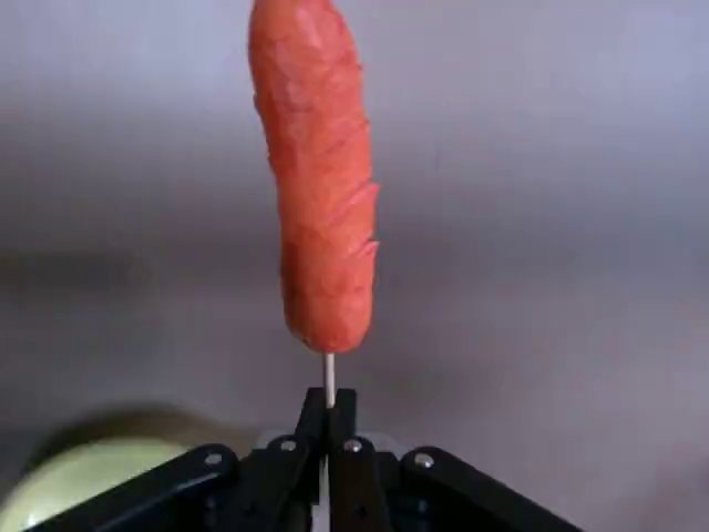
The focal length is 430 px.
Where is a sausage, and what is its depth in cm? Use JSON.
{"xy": [321, 188], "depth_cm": 10.8}
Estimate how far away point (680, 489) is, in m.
0.378
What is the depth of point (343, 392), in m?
0.145
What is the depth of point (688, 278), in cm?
33.8
